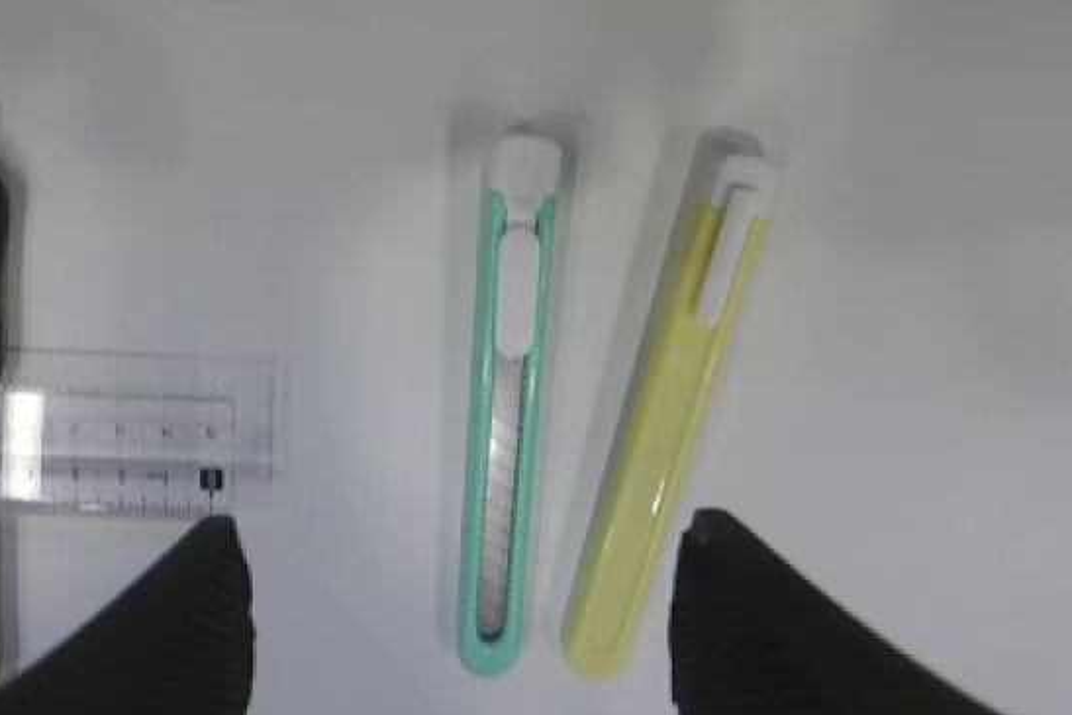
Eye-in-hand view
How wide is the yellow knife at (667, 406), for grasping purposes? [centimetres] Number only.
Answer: 1.6
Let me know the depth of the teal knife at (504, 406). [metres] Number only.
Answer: 0.225
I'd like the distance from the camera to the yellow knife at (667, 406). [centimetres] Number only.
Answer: 22.0
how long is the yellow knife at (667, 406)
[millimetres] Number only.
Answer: 128
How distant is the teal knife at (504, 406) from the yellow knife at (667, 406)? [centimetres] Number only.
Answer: 3.7
